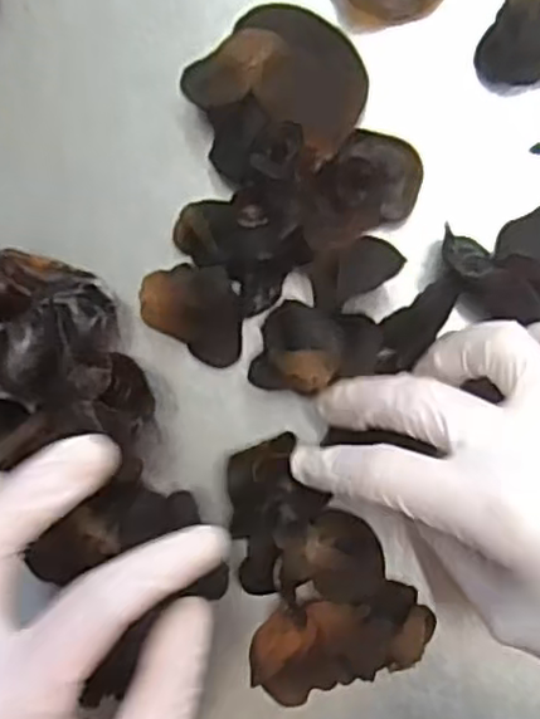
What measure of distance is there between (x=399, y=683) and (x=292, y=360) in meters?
0.129

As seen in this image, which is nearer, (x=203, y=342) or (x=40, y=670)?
(x=40, y=670)

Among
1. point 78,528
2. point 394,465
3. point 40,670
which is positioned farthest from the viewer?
point 78,528

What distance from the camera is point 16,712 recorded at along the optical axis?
0.217 m

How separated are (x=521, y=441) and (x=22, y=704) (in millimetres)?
160

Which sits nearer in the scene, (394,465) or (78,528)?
(394,465)

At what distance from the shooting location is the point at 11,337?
285 millimetres

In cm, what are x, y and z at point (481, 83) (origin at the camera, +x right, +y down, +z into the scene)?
(7.7, -9.7, 31.3)

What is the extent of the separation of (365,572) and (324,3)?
0.669 feet

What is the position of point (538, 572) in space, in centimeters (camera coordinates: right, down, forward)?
(7.8, 6.2, 22.6)

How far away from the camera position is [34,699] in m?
0.219

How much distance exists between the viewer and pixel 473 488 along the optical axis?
9.22 inches

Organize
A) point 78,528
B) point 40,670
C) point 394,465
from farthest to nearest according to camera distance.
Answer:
point 78,528 > point 394,465 > point 40,670

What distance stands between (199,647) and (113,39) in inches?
8.70

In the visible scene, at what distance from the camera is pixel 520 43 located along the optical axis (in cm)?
30.3

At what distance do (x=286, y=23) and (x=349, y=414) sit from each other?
0.142 m

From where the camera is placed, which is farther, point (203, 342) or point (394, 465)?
point (203, 342)

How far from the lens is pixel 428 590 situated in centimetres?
29.5

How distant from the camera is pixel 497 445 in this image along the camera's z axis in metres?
0.239

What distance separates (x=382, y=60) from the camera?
31.8cm

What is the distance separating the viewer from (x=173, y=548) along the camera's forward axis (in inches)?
9.73

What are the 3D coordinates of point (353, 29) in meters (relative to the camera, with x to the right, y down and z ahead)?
(0.031, -0.114, 0.316)

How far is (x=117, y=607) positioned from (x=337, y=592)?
3.50 inches
